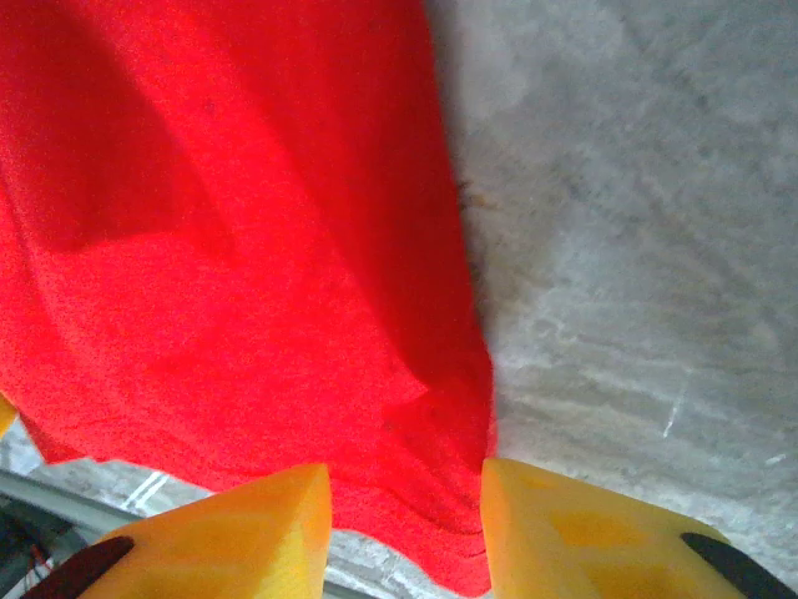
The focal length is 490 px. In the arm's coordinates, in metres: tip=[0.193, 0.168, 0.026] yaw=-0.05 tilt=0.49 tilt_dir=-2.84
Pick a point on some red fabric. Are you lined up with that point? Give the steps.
Red fabric: at (237, 290)
Going straight down, the gripper lands at: (429, 441)
Gap right in the picture ~ -0.043 m
Gap up in the picture ~ 0.027 m
Picture right, in the arm's axes = (cos(yaw), sin(yaw)) = (cos(-0.05), sin(-0.05)) = (0.999, -0.050)
Picture up, in the arm's axes = (-sin(yaw), cos(yaw)) = (0.050, 0.999)
Move = gap right * picture right + gap up * picture up = -0.043 * (0.999, -0.050) + 0.027 * (0.050, 0.999) = (-0.042, 0.029) m
New position = tip + move = (0.193, 0.168) + (-0.042, 0.029) = (0.151, 0.197) m
Distance to move = sqrt((-0.042)**2 + 0.029**2) = 0.051 m
Lined up (within 0.02 m)? 0.051 >= 0.02, so no
